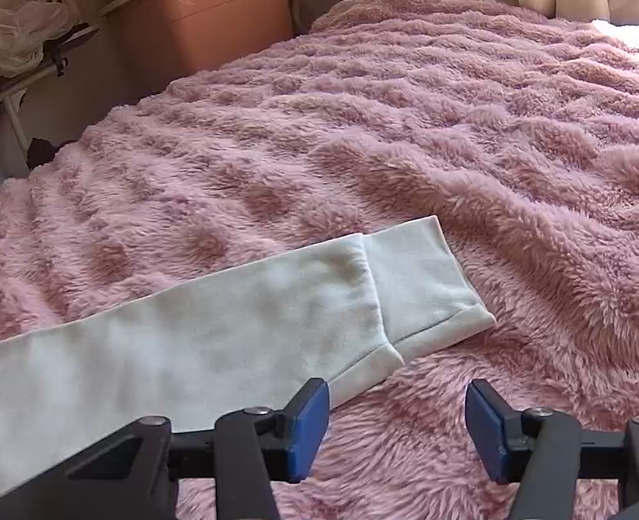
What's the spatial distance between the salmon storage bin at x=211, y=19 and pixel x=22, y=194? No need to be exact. 69 cm
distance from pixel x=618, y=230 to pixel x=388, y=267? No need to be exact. 15 cm
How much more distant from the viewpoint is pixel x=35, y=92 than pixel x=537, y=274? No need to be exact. 108 cm
